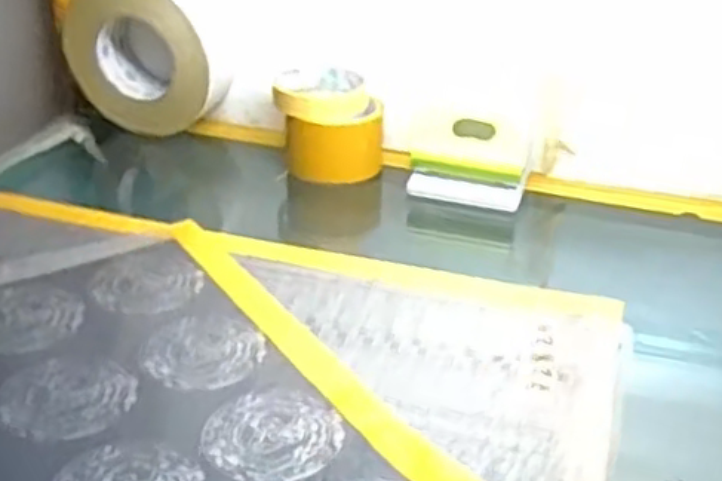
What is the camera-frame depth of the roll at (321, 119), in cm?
80.1
